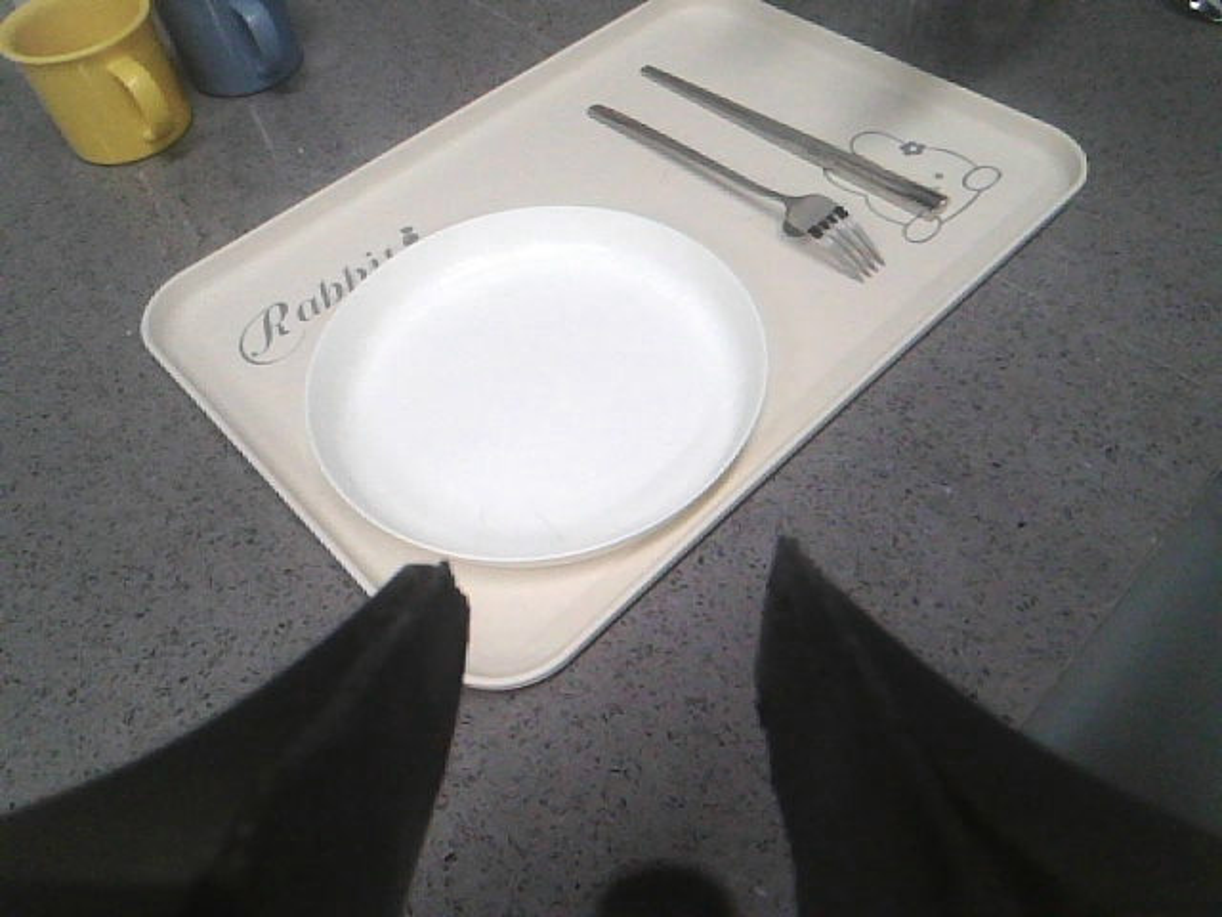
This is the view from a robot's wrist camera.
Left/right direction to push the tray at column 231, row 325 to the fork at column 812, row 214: right.
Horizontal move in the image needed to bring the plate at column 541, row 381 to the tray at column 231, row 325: left.
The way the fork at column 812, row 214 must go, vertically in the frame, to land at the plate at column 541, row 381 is down.
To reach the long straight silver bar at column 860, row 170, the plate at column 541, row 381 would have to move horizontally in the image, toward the right.
